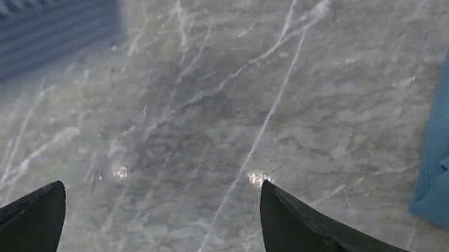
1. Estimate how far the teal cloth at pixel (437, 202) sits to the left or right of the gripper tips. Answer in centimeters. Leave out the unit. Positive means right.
+18.4
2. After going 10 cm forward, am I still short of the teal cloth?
no
